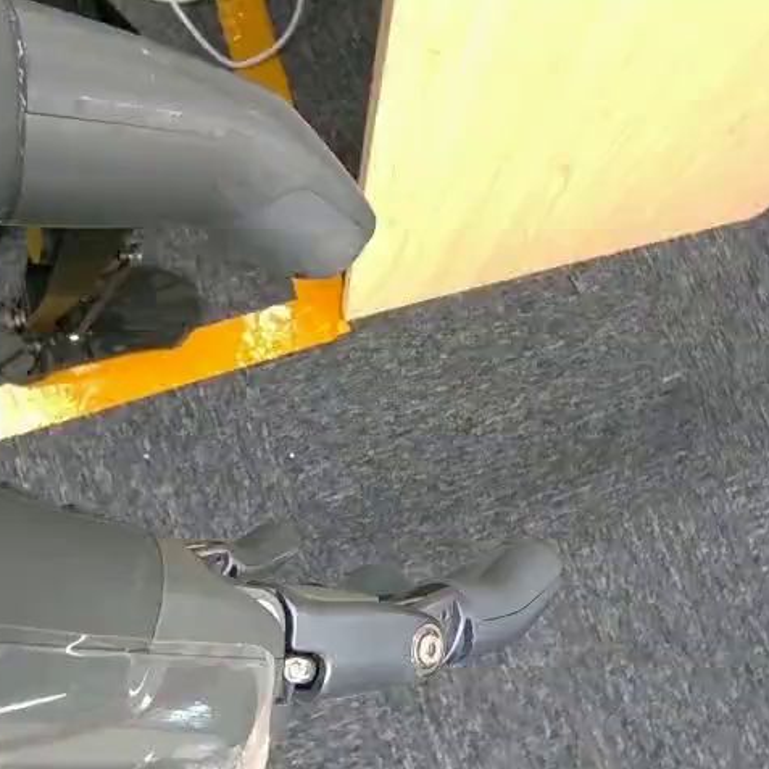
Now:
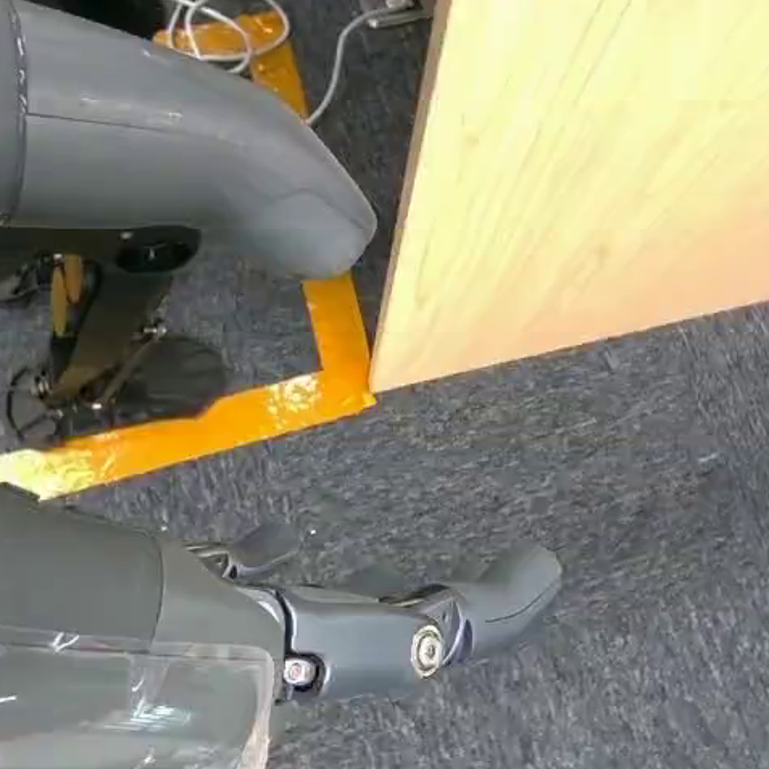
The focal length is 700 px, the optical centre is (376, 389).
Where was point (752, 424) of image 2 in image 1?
[713, 344]
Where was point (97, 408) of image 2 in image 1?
[74, 340]
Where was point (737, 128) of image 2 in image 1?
[693, 41]
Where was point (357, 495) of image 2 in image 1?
[334, 420]
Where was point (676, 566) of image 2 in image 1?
[640, 480]
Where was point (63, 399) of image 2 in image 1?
[40, 332]
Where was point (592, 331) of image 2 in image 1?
[560, 255]
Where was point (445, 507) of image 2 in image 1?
[419, 429]
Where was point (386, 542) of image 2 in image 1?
[363, 464]
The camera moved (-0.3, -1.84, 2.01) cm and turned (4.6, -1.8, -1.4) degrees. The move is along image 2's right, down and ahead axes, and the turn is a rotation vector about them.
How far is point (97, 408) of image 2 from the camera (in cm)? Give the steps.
In image 1: (74, 340)
Lens distortion: small
With the camera's turn undone = (74, 340) rotated by (-4.6, 1.8, 1.4) degrees = (101, 390)
Parallax in y = 390 − 408 = -18 px
Pixels from centre = 390 − 389 = 1 px
Depth = (focal length × move down − pixels from centre × move ahead) ÷ parallax = (700 × (-1.84) − 1 × 2.01) ÷ (-18) = (-1288 − 2.01) ÷ (-18) = -1290.01 ÷ (-18) = 71.7 cm
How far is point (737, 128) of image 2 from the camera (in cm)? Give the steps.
In image 1: (693, 41)
Lens distortion: small
With the camera's turn undone = (693, 41) rotated by (-4.6, 1.8, 1.4) degrees = (716, 112)
Parallax in x = 716 − 737 = -21 px
Pixels from centre = 716 − 376 = 340 px
Depth = (focal length × move right − pixels from centre × move ahead) ÷ parallax = (700 × (-0.3) − 340 × 2.01) ÷ (-21) = (-210 − 683.4) ÷ (-21) = -893.4 ÷ (-21) = 42.5 cm
